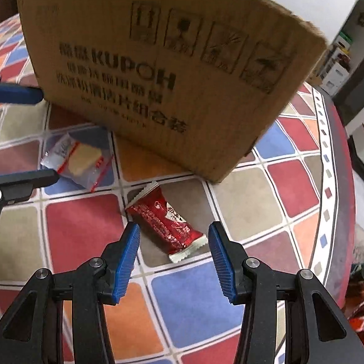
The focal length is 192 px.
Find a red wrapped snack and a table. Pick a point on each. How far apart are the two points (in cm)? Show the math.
Red wrapped snack: at (168, 225), depth ≈ 13.5 cm
Table: at (77, 236), depth ≈ 13.3 cm
Gap across the image ≈ 7.4 cm
Depth gap = 13.5 - 13.3 = 0.2 cm
Total distance = sqrt(gap across the image^2 + depth gap^2) = sqrt(7.4^2 + 0.2^2) = 7.4 cm
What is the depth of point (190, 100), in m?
0.108
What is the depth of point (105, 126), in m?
0.177
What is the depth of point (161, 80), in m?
0.104
